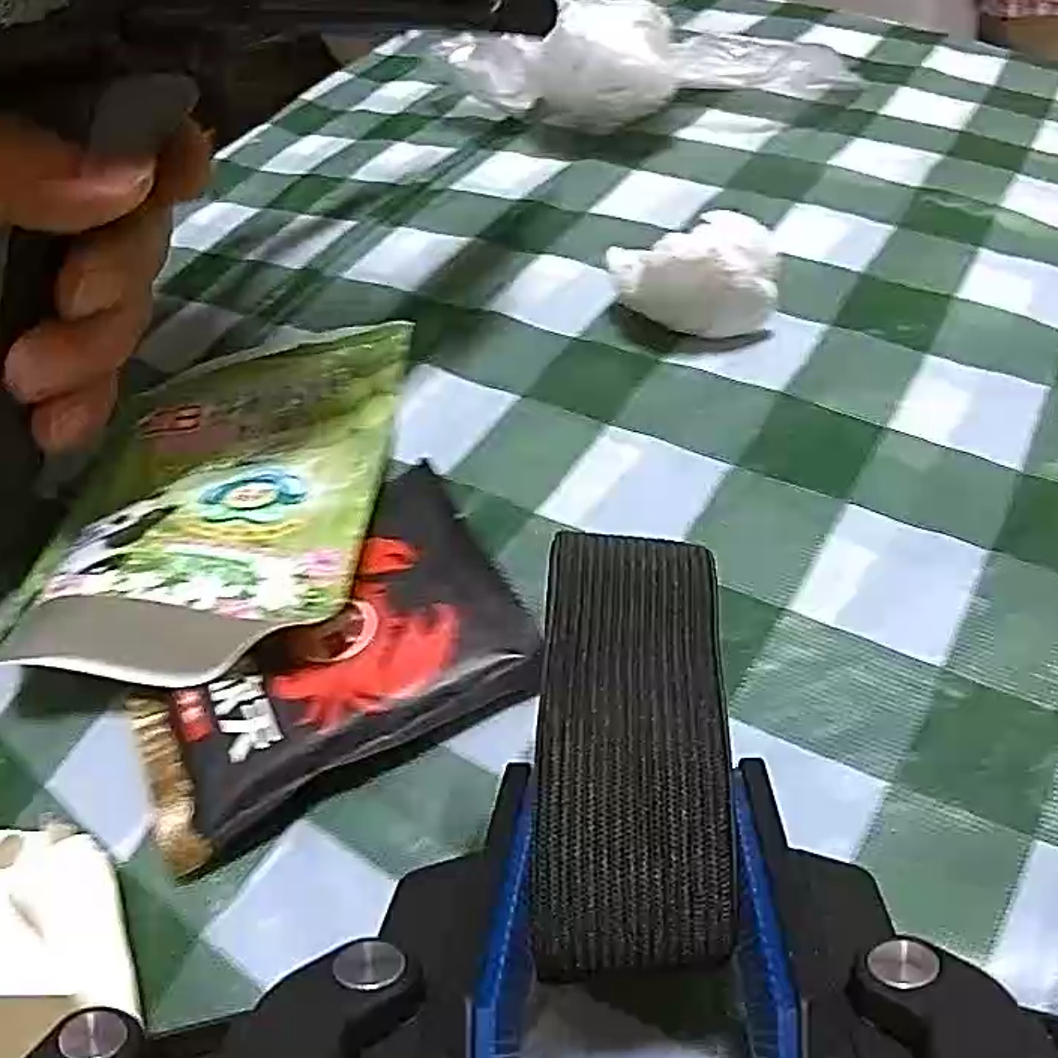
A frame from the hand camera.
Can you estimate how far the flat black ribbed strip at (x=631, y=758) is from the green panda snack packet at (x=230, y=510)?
About 123 millimeters.
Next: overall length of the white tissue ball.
About 43 millimeters.
